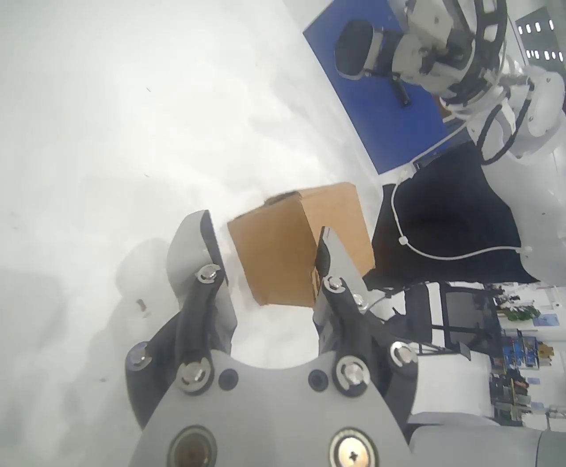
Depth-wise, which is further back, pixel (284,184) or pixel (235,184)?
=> pixel (284,184)
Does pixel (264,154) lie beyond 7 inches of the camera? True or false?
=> True.
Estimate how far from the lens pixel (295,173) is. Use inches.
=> 11.0
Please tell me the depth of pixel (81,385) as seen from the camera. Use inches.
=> 4.1
